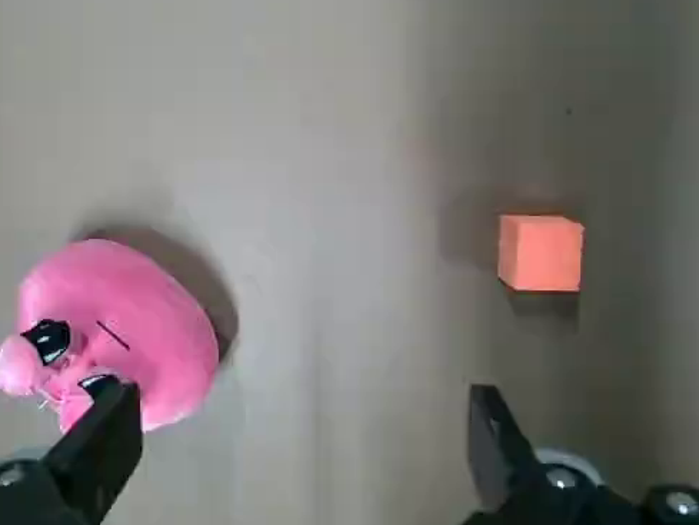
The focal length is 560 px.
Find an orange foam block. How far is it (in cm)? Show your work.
Location: (539, 245)
Edge pixels: (498, 252), (581, 255)
Size in pixels = sqrt((581 - 498)^2 + (255 - 252)^2) = 83 px
Physical size: about 7.8 cm
Distance from the camera = focal length * physical size / size in pixels = 560 * 7.8 / 83 = 52.6 cm
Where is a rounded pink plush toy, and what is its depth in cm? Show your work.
Location: (100, 312)
Edge pixels: (20, 286), (197, 406)
Size in pixels = sqrt((197 - 20)^2 + (406 - 286)^2) = 214 px
Physical size: about 19.3 cm
Distance from the camera = focal length * physical size / size in pixels = 560 * 19.3 / 214 = 50.5 cm
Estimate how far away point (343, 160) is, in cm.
56.1
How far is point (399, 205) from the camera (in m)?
0.565
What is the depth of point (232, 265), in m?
0.580
